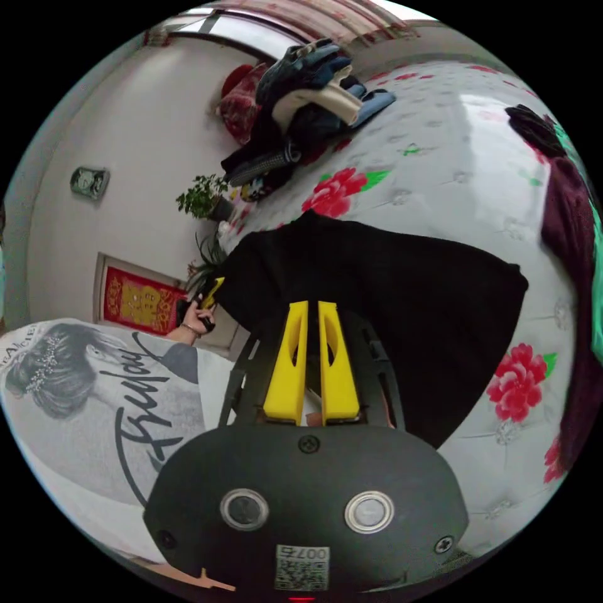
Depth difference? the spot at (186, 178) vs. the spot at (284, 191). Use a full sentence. The spot at (186, 178) sits deeper in the scene than the spot at (284, 191), by 56.1 cm.
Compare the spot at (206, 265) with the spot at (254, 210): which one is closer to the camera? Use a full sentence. Of the spot at (206, 265) and the spot at (254, 210), the one in front from the camera's view is the spot at (254, 210).
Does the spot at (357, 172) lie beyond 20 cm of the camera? yes
